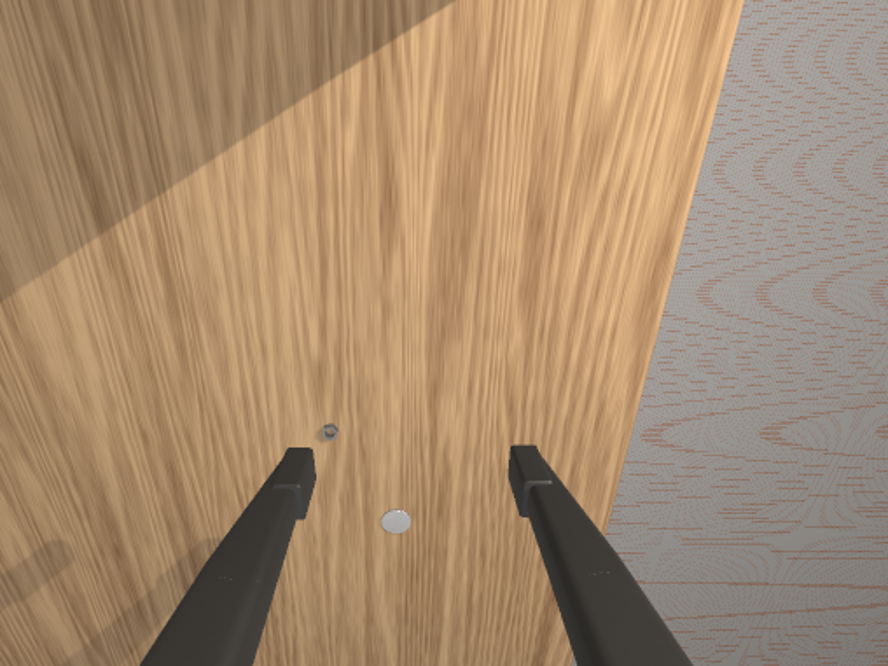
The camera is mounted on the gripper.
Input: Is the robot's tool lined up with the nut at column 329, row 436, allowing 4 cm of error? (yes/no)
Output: No
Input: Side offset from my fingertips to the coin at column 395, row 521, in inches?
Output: Best guess: 0.4 in left.
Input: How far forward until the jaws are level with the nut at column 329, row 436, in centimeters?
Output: The nut at column 329, row 436: 13.5 cm.
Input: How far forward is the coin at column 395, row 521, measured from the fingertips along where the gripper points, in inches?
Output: About 5.3 in.
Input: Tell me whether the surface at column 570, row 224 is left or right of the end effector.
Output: Going by the photo, right.
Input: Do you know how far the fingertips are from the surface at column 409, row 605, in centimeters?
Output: Something like 27.5 cm.
